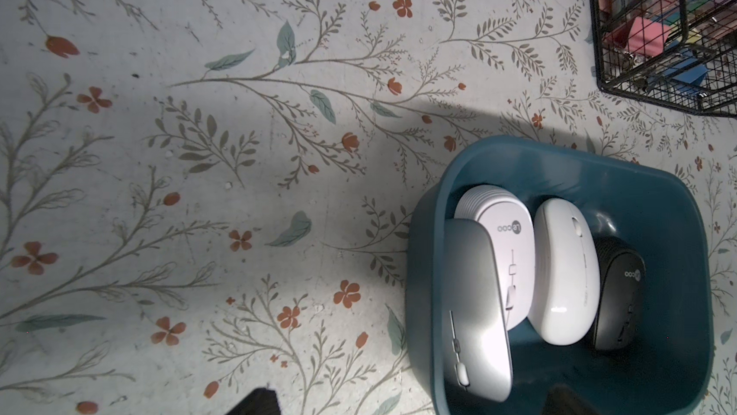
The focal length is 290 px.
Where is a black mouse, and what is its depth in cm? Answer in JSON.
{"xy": [616, 322], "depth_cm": 23.8}
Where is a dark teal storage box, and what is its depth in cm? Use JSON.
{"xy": [645, 385], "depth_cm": 22.3}
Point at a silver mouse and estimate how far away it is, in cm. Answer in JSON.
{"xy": [475, 337], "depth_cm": 16.9}
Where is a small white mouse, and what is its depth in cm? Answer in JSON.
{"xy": [567, 277], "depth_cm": 21.4}
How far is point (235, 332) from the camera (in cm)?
16.1
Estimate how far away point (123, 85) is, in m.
0.151
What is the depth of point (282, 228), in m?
0.174
